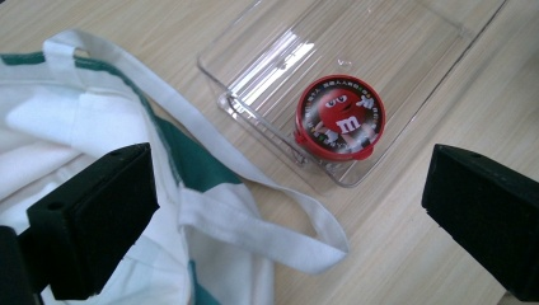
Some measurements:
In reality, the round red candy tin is 6.4 cm wide.
